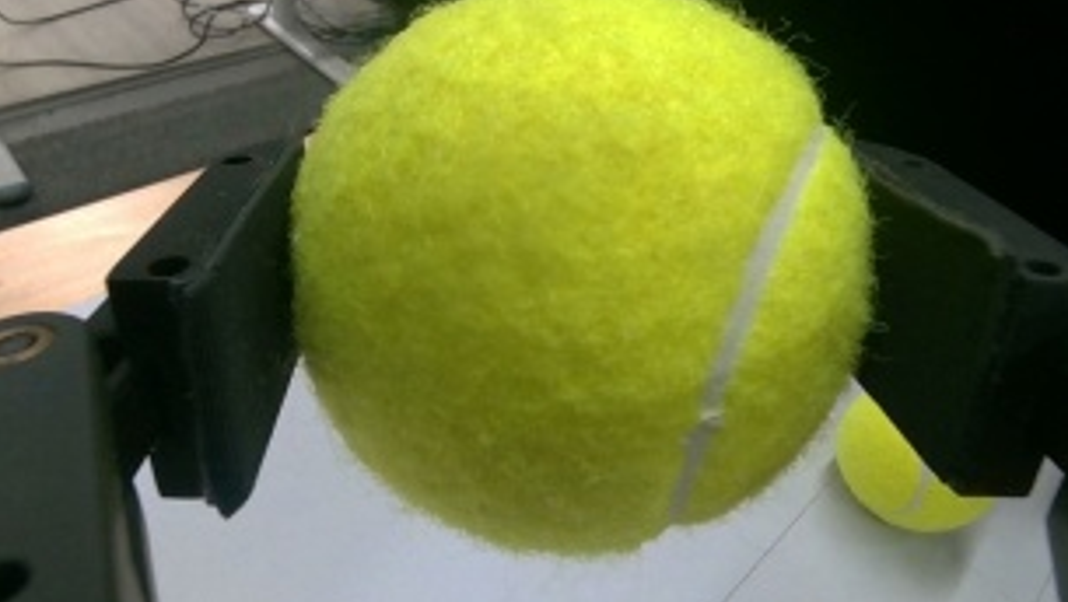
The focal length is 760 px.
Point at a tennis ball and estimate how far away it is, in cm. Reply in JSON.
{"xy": [583, 225], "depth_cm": 7.4}
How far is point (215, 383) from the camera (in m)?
0.079
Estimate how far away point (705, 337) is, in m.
0.075
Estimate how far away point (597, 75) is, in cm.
7.7
